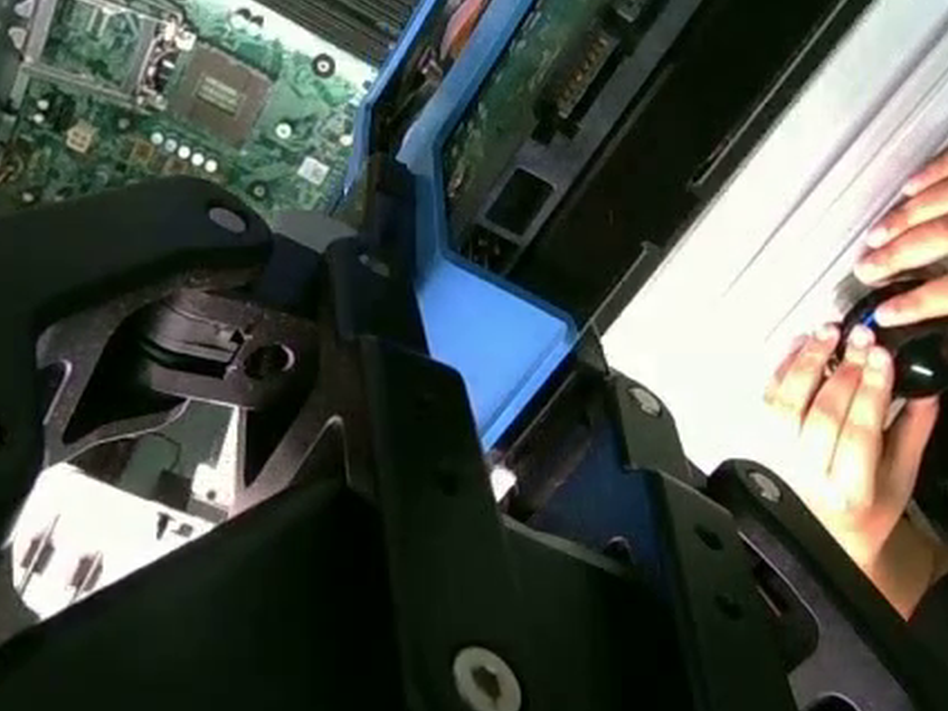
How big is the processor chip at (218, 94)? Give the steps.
Physical size ≈ 4.0 cm
Edges: (182, 76), (257, 115)
Size in the image = √((257 - 182)² + (115 - 76)²) = 85 px
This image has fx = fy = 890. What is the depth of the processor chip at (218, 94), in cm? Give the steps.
Depth = focal length × physical size / size in the image = 890 × 4.0 / 85 = 41.9 cm
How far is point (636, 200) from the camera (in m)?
0.133
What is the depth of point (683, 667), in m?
0.079
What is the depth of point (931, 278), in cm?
46.2
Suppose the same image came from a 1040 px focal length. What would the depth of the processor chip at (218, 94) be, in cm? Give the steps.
Depth = focal length × physical size / size in the image = 1040 × 4.0 / 85 = 48.9 cm
